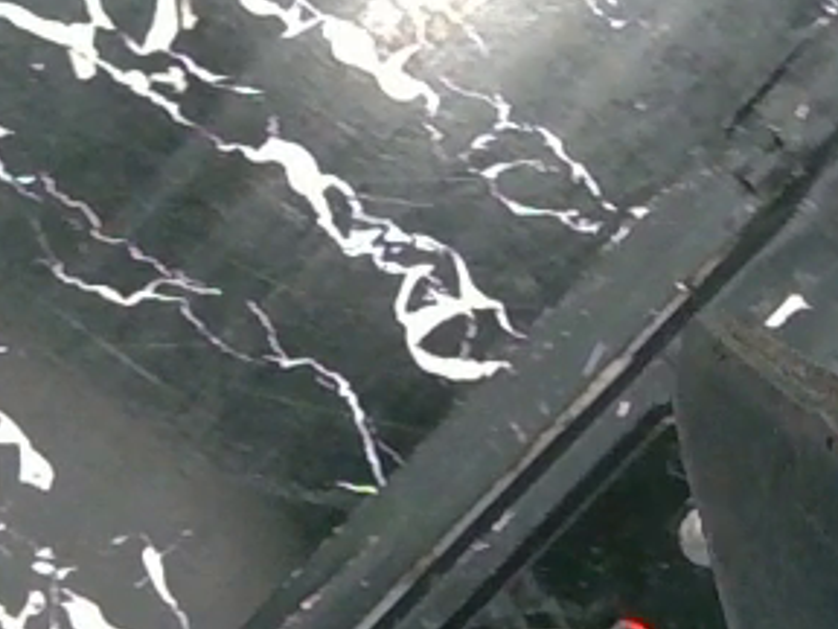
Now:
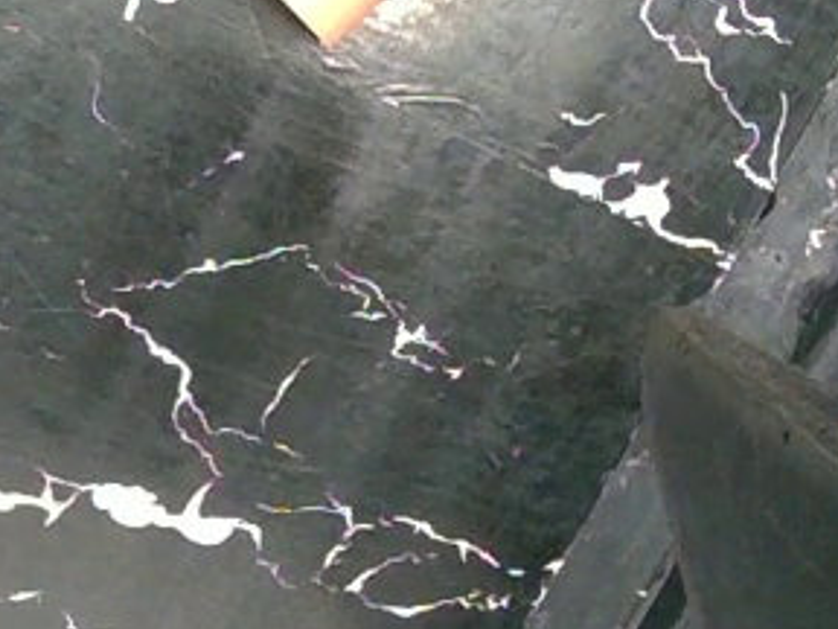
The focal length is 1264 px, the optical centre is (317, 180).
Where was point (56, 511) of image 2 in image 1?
[295, 29]
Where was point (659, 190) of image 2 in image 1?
out of view
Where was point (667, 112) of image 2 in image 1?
out of view
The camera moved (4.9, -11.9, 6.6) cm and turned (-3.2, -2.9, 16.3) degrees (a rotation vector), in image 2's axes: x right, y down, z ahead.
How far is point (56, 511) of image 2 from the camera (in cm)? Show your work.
Same point in image 1: (295, 29)
Lens distortion: small
Without the rotation = (295, 29) rotated by (3.2, 2.9, -16.3) degrees = (306, -39)
Disparity in y = -39 − 511 = -550 px
Pixels from centre = -39 − 180 = -219 px
Depth = (focal length × move down − pixels from centre × move ahead) / disparity = (1264 × (-11.9) − (-219) × 6.6) / (-550) = (-15041.6 − (-1445.4)) / (-550) = -13596.2 / (-550) = 24.7 cm
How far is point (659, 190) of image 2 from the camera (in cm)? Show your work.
Same point in image 1: out of view, so can't triangulate
Depth ≈ 25.0 cm
